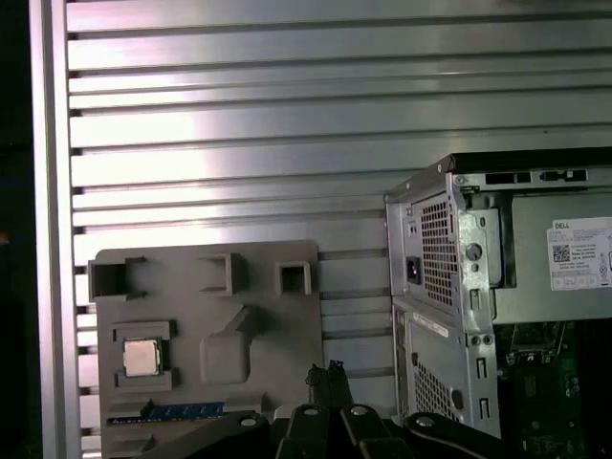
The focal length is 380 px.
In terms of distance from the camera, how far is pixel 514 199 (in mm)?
227

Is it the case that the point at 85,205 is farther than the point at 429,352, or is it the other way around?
the point at 85,205

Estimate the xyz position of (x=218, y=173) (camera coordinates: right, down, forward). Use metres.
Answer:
(-0.089, -0.061, 0.383)

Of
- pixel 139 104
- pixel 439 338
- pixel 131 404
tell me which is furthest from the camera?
pixel 139 104

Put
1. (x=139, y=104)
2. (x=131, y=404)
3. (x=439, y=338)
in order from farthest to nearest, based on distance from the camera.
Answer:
(x=139, y=104)
(x=131, y=404)
(x=439, y=338)

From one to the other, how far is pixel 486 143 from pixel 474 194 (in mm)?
208

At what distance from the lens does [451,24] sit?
393mm

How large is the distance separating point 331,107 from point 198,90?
137 mm

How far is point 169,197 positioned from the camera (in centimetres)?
38.1

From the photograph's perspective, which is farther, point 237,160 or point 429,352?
point 237,160

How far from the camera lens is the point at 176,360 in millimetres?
368

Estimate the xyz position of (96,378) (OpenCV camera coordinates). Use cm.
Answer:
(-20.8, 14.2, 37.0)

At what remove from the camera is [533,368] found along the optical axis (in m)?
0.36

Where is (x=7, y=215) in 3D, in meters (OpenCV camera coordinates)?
(-0.979, -0.061, 1.224)

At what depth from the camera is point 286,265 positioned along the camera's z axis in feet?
1.11

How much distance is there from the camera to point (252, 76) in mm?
387

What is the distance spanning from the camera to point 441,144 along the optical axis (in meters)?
0.39

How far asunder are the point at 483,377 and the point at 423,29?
347mm

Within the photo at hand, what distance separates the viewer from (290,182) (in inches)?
15.11

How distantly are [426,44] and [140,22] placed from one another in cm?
29.8

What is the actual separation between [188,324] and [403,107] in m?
0.31

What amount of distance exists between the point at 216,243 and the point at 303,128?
0.15m

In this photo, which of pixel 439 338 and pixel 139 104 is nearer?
pixel 439 338
